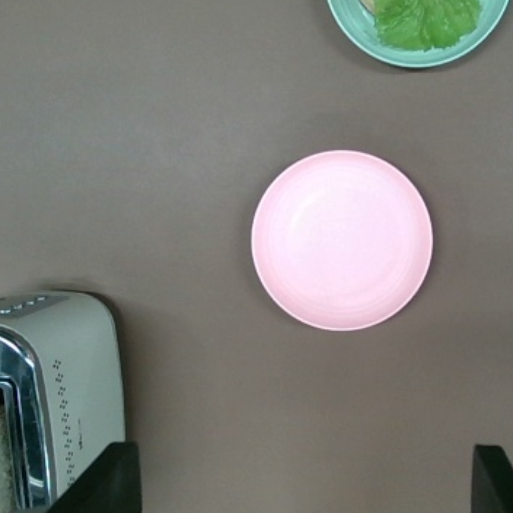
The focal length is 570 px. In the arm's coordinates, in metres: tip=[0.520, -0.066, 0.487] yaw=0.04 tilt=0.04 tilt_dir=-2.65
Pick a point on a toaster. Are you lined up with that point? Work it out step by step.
Toaster: pixel (34, 357)
Spot straight below the gripper: (347, 276)
Error right in the image: about -0.277 m
Error up in the image: about -0.049 m
Image right, in the arm's axes = (cos(yaw), sin(yaw)) = (cos(0.04), sin(0.04)) = (0.999, 0.040)
Image up, in the arm's axes = (-sin(yaw), cos(yaw)) = (-0.040, 0.999)
Move = error right * image right + error up * image up = -0.277 * (0.999, 0.040) + (-0.049) * (-0.040, 0.999) = (-0.275, -0.060) m
Goal = tip + move = (0.520, -0.066) + (-0.275, -0.060) = (0.245, -0.126) m
Length of the move = sqrt((-0.275)^2 + (-0.060)^2) = 0.281 m
Lined up (within 0.02 m)? 0.281 >= 0.02, so no
